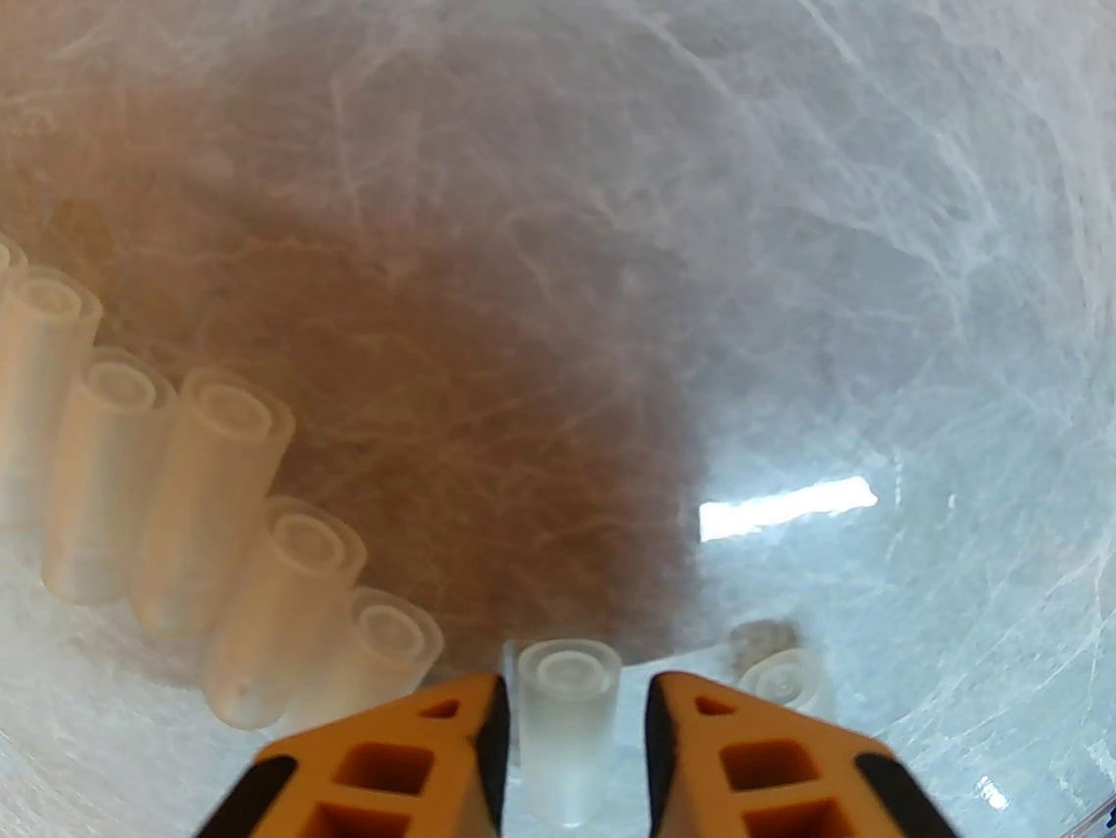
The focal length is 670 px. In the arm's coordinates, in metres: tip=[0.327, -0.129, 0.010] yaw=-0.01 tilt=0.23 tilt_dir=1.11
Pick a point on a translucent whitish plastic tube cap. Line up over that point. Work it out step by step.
Translucent whitish plastic tube cap: pixel (788, 679)
Where the gripper would land: (526, 666)
Error right in the picture ≈ 0.046 m
Error up in the picture ≈ -0.014 m
Picture right, in the arm's axes = (cos(yaw), sin(yaw)) = (cos(-0.01), sin(-0.01)) = (1.000, -0.010)
Picture up, in the arm's axes = (-sin(yaw), cos(yaw)) = (0.010, 1.000)
Move = error right · picture right + error up · picture up = 0.046 · (1.000, -0.010) + (-0.014) · (0.010, 1.000) = (0.046, -0.014) m
New position = tip + move = (0.327, -0.129) + (0.046, -0.014) = (0.373, -0.143) m
Length of the move = √(0.046² + (-0.014)²) = 0.048 m
Lined up to begin with (within 0.02 m)? 0.048 ≥ 0.02, so no
